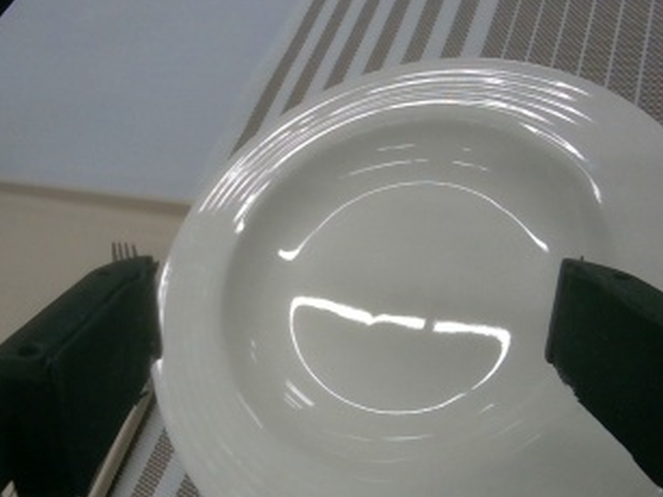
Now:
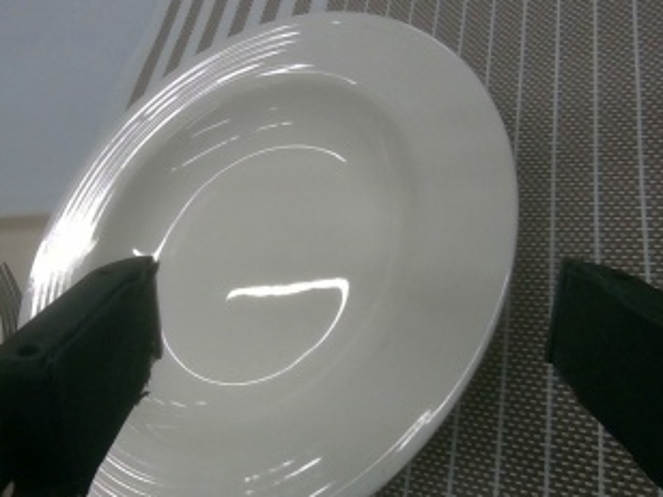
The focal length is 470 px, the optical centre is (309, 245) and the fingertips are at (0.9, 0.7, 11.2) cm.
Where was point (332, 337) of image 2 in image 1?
[487, 387]
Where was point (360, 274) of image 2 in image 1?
[525, 327]
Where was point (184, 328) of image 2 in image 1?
[317, 334]
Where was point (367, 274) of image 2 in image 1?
[534, 329]
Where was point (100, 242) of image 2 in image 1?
[241, 238]
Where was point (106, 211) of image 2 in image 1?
[251, 210]
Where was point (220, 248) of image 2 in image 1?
[362, 268]
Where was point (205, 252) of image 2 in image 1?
[345, 269]
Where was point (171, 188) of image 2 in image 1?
[314, 198]
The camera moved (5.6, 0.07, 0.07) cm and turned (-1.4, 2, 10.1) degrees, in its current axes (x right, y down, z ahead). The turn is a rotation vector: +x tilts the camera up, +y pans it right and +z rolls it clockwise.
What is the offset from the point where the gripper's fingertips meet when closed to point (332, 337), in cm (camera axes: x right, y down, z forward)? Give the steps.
Same point in image 1: (487, 387)
Lens distortion: small
Corrected for the turn = (487, 387) rotated by (1.4, -2, -10.1) degrees = (488, 342)
Disparity in x = 488 - 332 = 156 px
Pixels from centre = 488 - 309 = 179 px
Depth = (focal length × move right - pixels from centre × move ahead) / disparity = (470 × 5.6 - 179 × 0.07) / 156 = (2632 - 12.53) / 156 = 2619.47 / 156 = 16.8 cm
Right of the camera = (x - centre x) × depth / focal length = (332 - 309) × 16.8 / 470 = 0.8 cm
Down from the camera = (y - centre y) × depth / focal length = (337 - 245) × 16.8 / 470 = 3.3 cm
From the fingertips = (right, down, depth) - fingertips = (0.8, 3.3, 16.8) - (0.9, 0.7, 11.2) = (-0.1, 2.6, 5.6) cm
Between the fingers? no
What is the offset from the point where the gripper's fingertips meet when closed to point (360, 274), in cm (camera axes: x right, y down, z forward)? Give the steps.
Same point in image 1: (525, 327)
Lens distortion: small
Corrected for the turn = (525, 327) rotated by (1.4, -2, -10.1) degrees = (515, 277)
Disparity in x = 515 - 360 = 155 px
Pixels from centre = 515 - 309 = 206 px
Depth = (focal length × move right - pixels from centre × move ahead) / disparity = (470 × 5.6 - 206 × 0.07) / 155 = (2632 - 14.42) / 155 = 2617.58 / 155 = 16.9 cm
Right of the camera = (x - centre x) × depth / focal length = (360 - 309) × 16.9 / 470 = 1.8 cm
Down from the camera = (y - centre y) × depth / focal length = (274 - 245) × 16.9 / 470 = 1.0 cm
From the fingertips = (right, down, depth) - fingertips = (1.8, 1.0, 16.9) - (0.9, 0.7, 11.2) = (0.9, 0.3, 5.7) cm
Between the fingers? no
